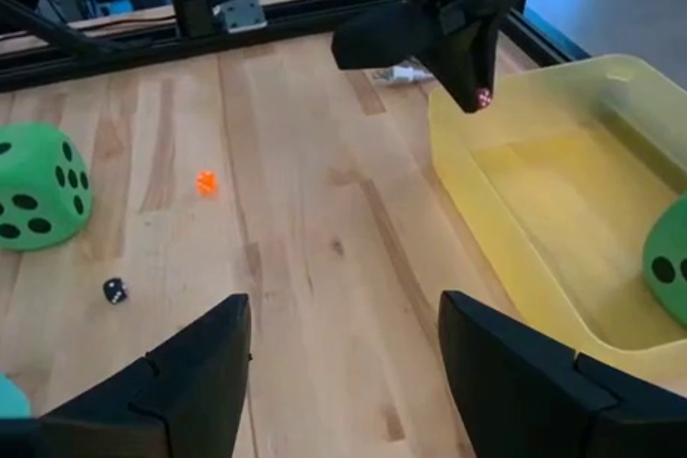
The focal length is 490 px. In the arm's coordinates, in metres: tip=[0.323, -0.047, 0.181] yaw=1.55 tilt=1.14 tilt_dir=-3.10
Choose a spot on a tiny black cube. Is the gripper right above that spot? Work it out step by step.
Tiny black cube: at (115, 292)
Spot straight below the gripper: below the picture
Error right in the picture ≈ -0.181 m
Error up in the picture ≈ 0.161 m
Picture right, in the arm's axes = (cos(yaw), sin(yaw)) = (cos(1.55), sin(1.55)) = (0.021, 1.000)
Picture up, in the arm's axes = (-sin(yaw), cos(yaw)) = (-1.000, 0.021)
Move = error right · picture right + error up · picture up = -0.181 · (0.021, 1.000) + 0.161 · (-1.000, 0.021) = (-0.165, -0.178) m
Goal = tip + move = (0.323, -0.047) + (-0.165, -0.178) = (0.158, -0.225) m
Distance to move = √((-0.165)² + (-0.178)²) = 0.243 m
Lined up (within 0.02 m)? 0.243 ≥ 0.02, so no
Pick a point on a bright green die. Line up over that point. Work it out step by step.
Bright green die: at (20, 183)
Spot straight below the gripper: below the picture
Error right in the picture ≈ -0.246 m
Error up in the picture ≈ 0.219 m
Picture right, in the arm's axes = (cos(yaw), sin(yaw)) = (cos(1.55), sin(1.55)) = (0.021, 1.000)
Picture up, in the arm's axes = (-sin(yaw), cos(yaw)) = (-1.000, 0.021)
Move = error right · picture right + error up · picture up = -0.246 · (0.021, 1.000) + 0.219 · (-1.000, 0.021) = (-0.224, -0.241) m
Goal = tip + move = (0.323, -0.047) + (-0.224, -0.241) = (0.099, -0.288) m
Distance to move = √((-0.224)² + (-0.241)²) = 0.329 m
Already lined up (within 0.02 m)? 0.329 ≥ 0.02, so no
